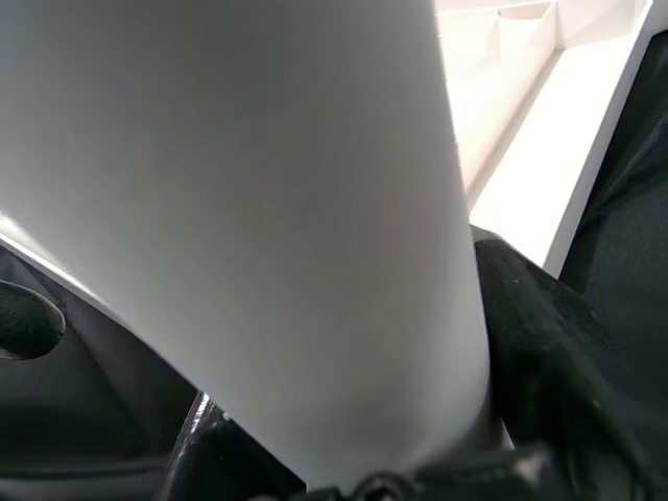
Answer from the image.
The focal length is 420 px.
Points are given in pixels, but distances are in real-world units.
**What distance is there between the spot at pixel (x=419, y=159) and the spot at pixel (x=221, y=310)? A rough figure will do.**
~36 mm

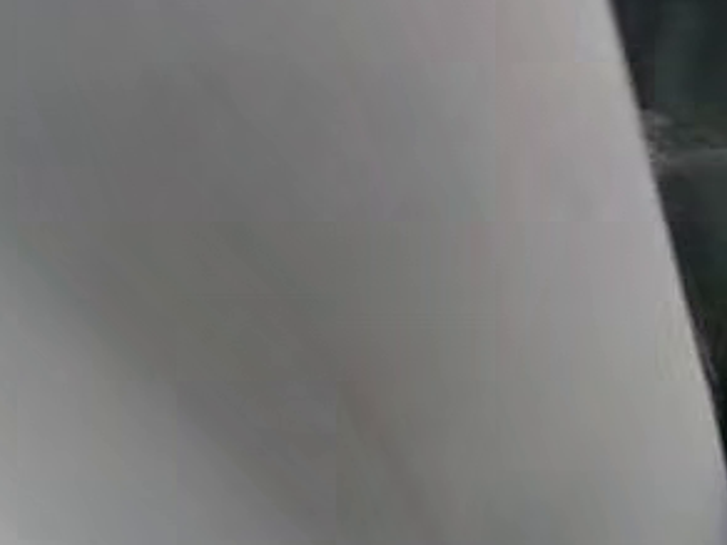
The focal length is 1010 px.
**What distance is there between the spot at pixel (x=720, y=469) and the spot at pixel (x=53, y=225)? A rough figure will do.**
~41 mm

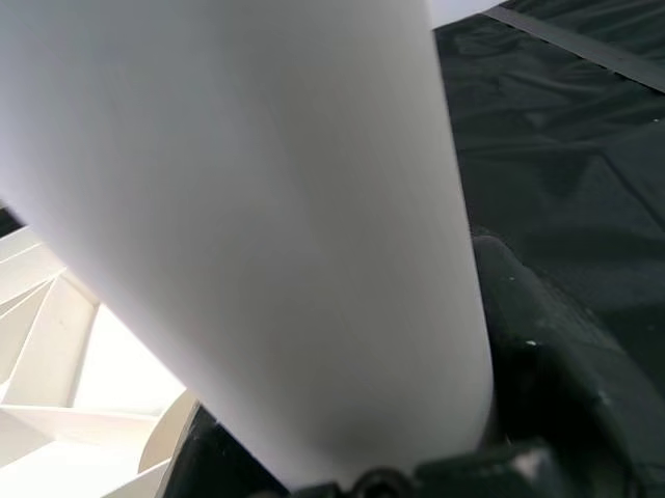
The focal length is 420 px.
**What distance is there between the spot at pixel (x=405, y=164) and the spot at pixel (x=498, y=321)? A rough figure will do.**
~27 mm

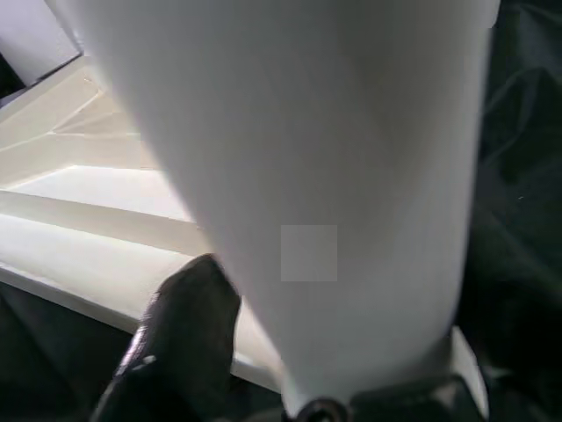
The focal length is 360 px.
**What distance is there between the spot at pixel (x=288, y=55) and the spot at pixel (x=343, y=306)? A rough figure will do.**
~38 mm

